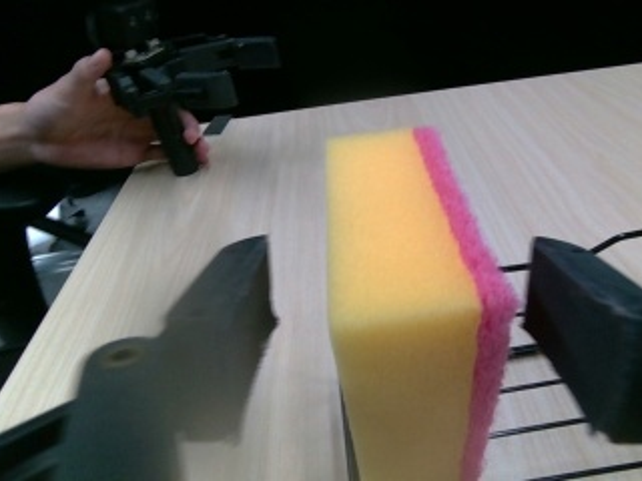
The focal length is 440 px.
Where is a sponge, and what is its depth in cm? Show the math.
Pixel: (422, 293)
Opposite edges: (330, 303), (516, 303)
Apparent span = 516 - 330 = 186 px
Actual span ≈ 3.0 cm
Distance from the camera = focal length * actual span / apparent span = 440 * 3.0 / 186 = 7.1 cm
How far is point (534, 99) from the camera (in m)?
0.450
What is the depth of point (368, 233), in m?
0.085
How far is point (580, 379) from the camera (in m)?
0.081
